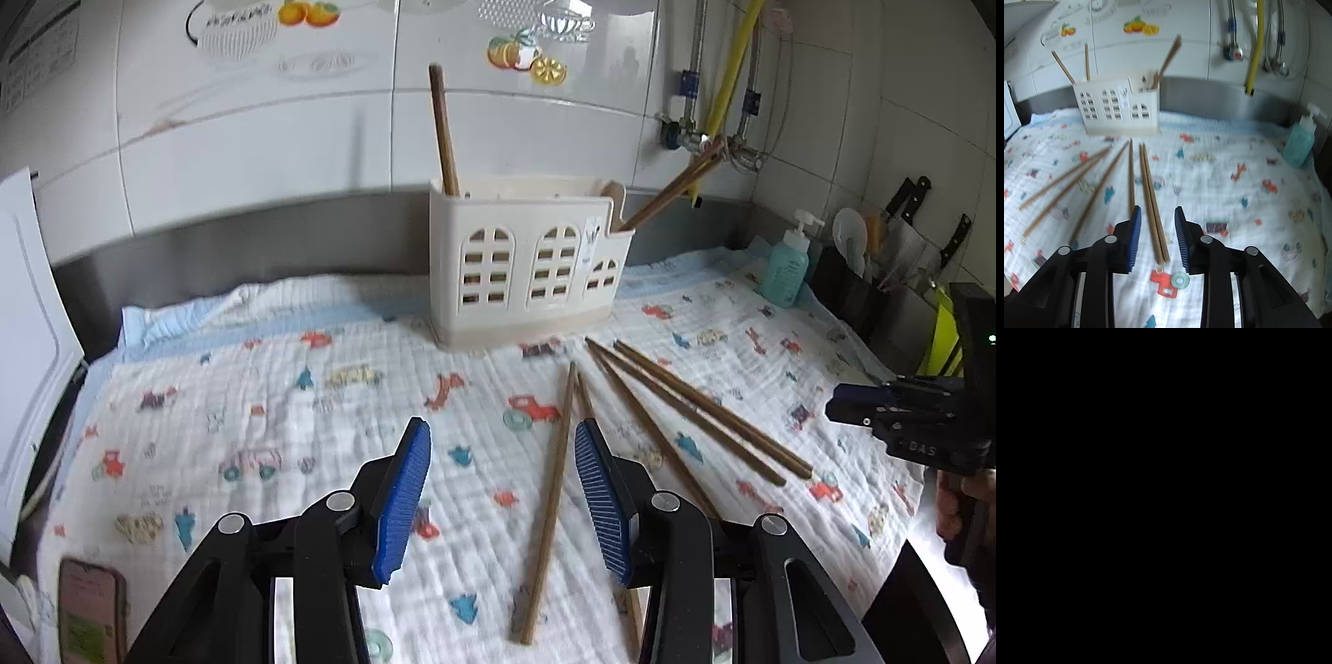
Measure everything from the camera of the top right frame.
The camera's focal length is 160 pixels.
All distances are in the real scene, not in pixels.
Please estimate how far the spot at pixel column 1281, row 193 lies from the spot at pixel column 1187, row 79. Roughly 34.9 cm.
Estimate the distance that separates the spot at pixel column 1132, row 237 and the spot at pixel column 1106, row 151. 26.0 cm or so.
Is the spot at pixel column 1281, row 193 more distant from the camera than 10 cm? yes
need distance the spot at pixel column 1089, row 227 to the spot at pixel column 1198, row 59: 44.9 cm or so.
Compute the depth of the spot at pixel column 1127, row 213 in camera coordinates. 20.4 cm, roughly.
